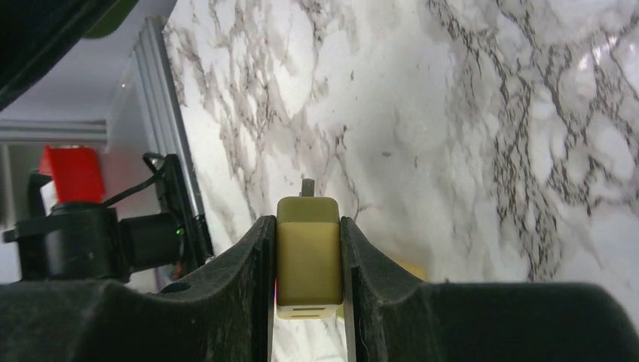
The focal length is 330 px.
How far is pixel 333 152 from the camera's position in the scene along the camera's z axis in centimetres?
22.3

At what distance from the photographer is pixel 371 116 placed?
199 millimetres

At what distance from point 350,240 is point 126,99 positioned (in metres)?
0.544

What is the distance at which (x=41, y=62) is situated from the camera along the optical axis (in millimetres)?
71

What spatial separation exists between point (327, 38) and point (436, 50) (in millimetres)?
81

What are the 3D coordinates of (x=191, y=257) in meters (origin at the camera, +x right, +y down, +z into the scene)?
(-0.152, 0.087, 0.379)

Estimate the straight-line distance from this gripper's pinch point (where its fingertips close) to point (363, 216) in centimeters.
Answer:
6.8

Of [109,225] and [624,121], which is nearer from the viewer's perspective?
[624,121]

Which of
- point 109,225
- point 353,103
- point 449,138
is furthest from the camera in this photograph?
point 109,225

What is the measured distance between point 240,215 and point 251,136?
7.7 centimetres

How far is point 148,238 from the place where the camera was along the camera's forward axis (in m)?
0.357

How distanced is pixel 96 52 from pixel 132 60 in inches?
1.79

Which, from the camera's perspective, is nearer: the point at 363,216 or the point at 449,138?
the point at 449,138

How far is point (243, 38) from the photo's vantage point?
0.287 m

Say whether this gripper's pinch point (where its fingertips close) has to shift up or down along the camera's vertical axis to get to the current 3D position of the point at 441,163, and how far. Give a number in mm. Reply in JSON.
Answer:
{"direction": "up", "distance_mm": 29}

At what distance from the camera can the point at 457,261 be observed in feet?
0.554

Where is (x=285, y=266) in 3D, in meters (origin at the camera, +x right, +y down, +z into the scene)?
(-0.013, 0.030, 0.118)

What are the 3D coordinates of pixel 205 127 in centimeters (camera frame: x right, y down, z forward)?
(-12.4, -5.9, 35.0)

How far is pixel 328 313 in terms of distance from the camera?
4.91 inches

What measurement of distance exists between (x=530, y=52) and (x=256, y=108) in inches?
8.01

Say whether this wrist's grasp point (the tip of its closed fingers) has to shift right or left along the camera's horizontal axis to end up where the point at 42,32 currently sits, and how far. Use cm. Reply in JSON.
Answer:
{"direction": "left", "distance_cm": 5.5}

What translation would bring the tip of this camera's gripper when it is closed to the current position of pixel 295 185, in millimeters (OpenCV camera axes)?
(-15, -17, 105)

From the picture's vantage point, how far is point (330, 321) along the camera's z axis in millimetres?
237

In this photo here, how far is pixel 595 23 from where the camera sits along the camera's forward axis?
0.406 feet

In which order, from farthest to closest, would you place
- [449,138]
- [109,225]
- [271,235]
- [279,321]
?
[109,225] → [279,321] → [449,138] → [271,235]

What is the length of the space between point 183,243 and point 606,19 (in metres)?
0.392
